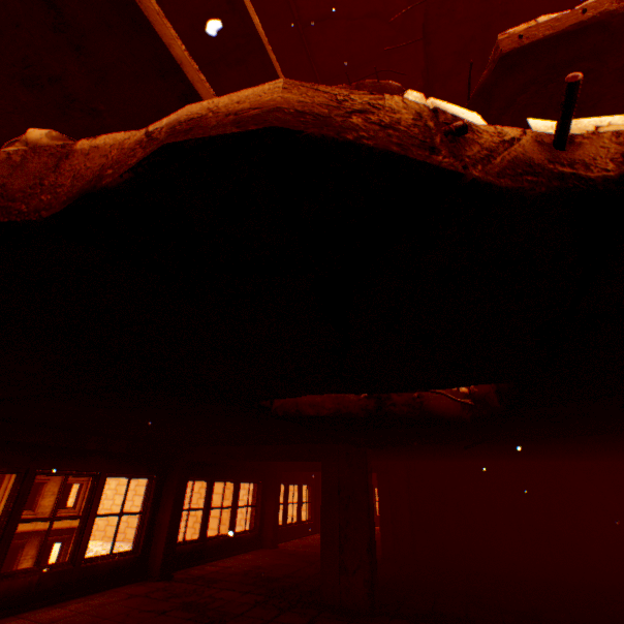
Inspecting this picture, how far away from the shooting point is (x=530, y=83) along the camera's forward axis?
353 centimetres

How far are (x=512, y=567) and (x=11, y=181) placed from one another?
12.1 meters

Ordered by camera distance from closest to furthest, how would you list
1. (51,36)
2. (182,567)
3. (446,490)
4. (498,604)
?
(51,36)
(498,604)
(182,567)
(446,490)

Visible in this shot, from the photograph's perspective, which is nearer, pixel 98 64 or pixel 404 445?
pixel 98 64

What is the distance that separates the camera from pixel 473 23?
18.0 ft

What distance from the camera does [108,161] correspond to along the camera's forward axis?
1036mm

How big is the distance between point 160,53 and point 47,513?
25.9 meters

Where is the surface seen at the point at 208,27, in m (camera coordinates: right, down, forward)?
(-1.76, -4.84, 5.57)

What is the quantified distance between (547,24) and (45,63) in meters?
5.10

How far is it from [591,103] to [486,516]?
1001 cm

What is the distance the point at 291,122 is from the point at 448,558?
1185 cm

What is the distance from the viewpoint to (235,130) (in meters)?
0.78

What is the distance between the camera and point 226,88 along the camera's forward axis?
6.43 metres

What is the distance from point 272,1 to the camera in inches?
297

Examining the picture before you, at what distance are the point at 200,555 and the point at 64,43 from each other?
10746mm

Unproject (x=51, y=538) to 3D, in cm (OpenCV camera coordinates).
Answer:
(-1529, 1328, 1945)

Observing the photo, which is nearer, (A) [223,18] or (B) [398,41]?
(A) [223,18]

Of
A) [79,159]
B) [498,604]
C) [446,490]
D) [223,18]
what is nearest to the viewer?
[79,159]

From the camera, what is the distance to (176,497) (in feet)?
25.7

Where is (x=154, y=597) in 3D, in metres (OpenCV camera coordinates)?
(-2.84, 5.15, 6.00)

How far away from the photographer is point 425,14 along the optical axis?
213 inches

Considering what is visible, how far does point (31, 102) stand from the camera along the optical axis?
3785 mm

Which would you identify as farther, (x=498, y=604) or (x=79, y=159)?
(x=498, y=604)
